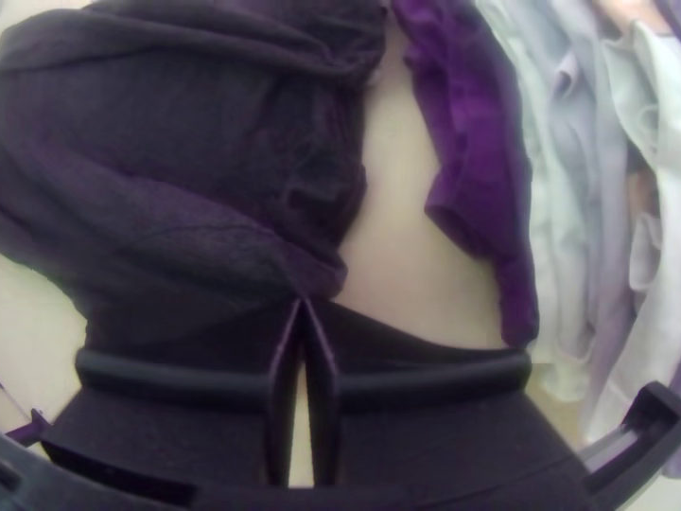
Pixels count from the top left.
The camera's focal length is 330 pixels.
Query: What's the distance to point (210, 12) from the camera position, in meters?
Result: Around 0.174 m
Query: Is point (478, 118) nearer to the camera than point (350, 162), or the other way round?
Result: Point (478, 118)
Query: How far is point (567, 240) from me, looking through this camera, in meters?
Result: Around 0.122 m
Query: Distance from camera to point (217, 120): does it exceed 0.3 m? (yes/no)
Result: No
